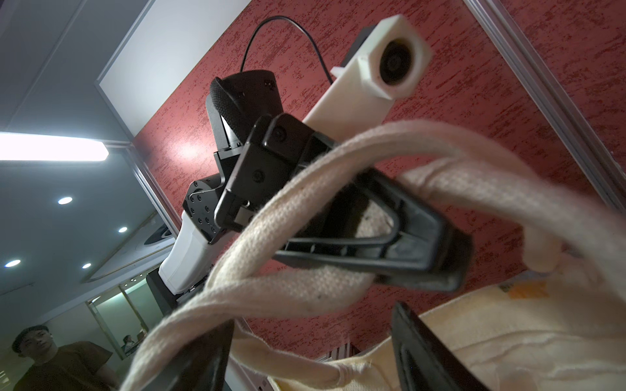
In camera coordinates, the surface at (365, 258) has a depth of 72 mm.
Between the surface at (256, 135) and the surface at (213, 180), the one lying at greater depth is the surface at (213, 180).
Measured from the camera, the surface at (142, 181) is 749 mm away.
